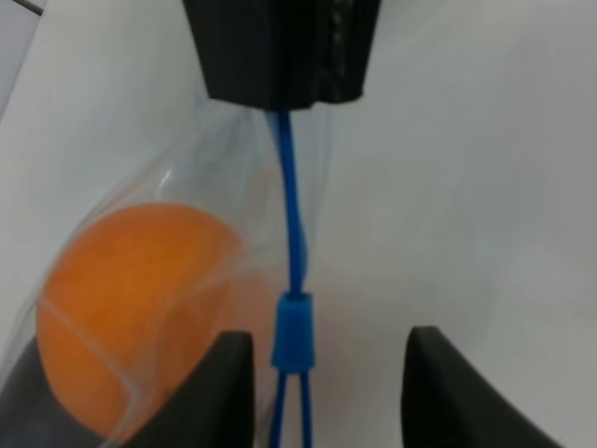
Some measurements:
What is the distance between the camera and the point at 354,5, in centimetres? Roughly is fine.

The camera is 9 centimetres from the point at 354,5.

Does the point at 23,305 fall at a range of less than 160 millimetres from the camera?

No.

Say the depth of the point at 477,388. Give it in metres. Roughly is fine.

0.10 metres from the camera.

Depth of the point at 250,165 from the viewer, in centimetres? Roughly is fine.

About 29 centimetres from the camera.

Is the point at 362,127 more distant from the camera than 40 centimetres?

No.

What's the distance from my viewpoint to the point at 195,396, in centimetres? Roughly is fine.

It's about 10 centimetres away.

